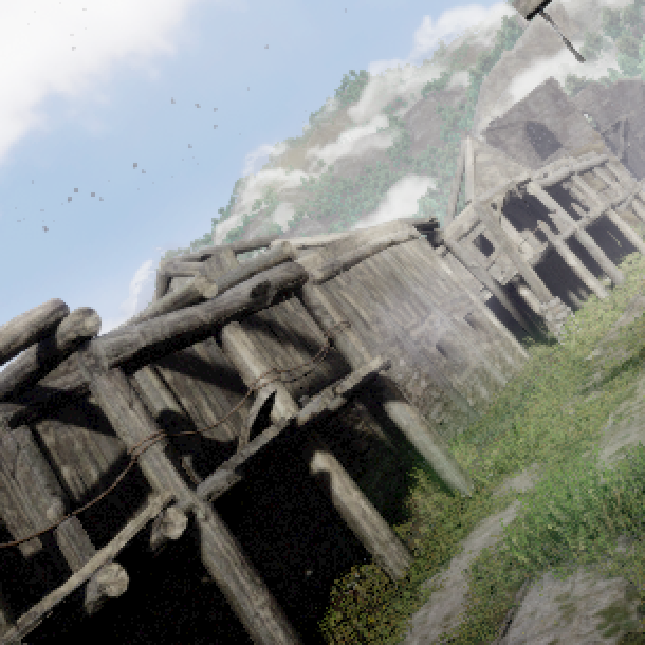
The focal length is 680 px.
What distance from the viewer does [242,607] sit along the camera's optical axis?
7.93 meters

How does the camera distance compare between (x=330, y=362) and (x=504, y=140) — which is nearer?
(x=330, y=362)

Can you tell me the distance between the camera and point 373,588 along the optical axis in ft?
32.7

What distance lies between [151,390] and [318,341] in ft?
15.1

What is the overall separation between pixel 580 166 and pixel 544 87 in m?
15.7

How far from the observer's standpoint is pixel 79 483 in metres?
10.1

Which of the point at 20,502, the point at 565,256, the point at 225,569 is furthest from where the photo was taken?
the point at 565,256

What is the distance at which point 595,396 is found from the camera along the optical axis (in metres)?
11.1

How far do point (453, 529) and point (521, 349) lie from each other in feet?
39.6

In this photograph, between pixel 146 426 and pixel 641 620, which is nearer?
pixel 641 620

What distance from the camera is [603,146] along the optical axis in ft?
139

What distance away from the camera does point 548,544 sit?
21.6 ft

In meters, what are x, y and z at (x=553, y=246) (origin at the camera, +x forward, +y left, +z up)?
(23.30, -8.17, 2.81)

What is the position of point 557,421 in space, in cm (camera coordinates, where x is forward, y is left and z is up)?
(1068, -370, -147)

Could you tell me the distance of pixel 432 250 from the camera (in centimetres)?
2114

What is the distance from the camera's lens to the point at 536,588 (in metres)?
6.51

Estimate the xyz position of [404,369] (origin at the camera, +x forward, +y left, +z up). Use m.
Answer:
(16.51, -2.04, -1.00)

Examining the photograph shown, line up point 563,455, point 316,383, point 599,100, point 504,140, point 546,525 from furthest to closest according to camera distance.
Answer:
point 599,100
point 504,140
point 316,383
point 563,455
point 546,525

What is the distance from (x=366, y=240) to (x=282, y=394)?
32.5 feet

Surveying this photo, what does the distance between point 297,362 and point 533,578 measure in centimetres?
837

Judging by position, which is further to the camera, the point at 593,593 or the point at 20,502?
the point at 20,502

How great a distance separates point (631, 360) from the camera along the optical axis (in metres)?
11.1

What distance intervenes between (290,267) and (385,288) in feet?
21.6
